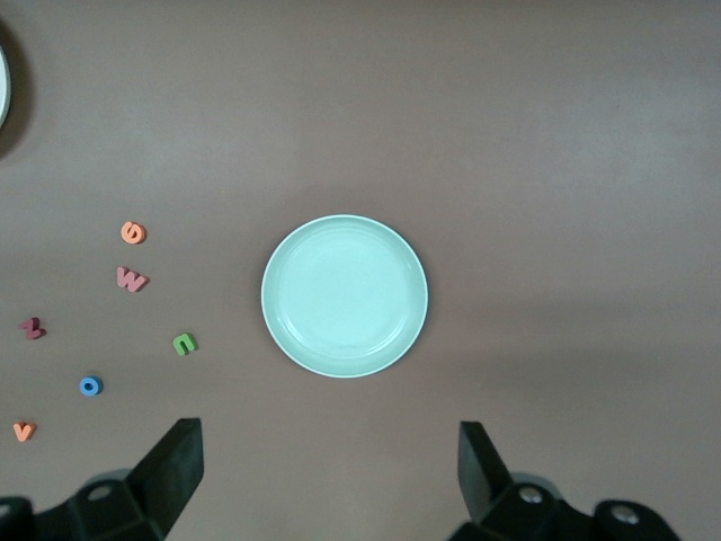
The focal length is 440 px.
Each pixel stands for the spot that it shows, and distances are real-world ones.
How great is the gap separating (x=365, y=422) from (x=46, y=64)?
583mm

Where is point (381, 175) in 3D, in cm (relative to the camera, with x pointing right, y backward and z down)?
(2.2, -52.3, -11.6)

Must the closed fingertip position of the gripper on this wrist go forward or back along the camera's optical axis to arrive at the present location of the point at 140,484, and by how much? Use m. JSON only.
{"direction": "back", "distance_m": 0.051}

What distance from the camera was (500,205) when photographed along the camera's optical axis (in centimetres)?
52.5

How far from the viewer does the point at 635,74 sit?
50.1 centimetres

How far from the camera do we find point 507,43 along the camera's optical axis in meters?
0.499

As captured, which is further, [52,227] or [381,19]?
[52,227]

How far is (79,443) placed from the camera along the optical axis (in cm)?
58.0

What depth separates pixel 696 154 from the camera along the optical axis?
1.682 ft

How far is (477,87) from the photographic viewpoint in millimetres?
506

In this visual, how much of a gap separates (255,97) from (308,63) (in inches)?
2.90

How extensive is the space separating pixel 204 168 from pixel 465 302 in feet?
1.178

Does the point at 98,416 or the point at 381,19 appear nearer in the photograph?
the point at 381,19

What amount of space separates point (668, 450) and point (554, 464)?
148mm

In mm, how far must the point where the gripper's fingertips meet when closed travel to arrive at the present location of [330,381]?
406

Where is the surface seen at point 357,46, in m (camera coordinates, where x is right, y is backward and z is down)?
(-0.007, -0.503, -0.261)

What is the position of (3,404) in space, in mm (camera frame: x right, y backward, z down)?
(-477, -573, 175)

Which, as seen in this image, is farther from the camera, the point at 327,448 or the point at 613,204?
the point at 327,448

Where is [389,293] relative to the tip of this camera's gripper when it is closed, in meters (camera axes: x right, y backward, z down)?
(0.043, -0.374, -0.034)

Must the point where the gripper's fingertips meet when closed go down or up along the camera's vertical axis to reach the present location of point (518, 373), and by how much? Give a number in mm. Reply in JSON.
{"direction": "down", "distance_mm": 69}

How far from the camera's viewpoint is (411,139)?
1.694ft

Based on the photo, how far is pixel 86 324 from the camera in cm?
55.6

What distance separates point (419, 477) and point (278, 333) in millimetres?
269

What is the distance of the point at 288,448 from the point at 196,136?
411mm

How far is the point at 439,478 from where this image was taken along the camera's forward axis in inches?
22.66
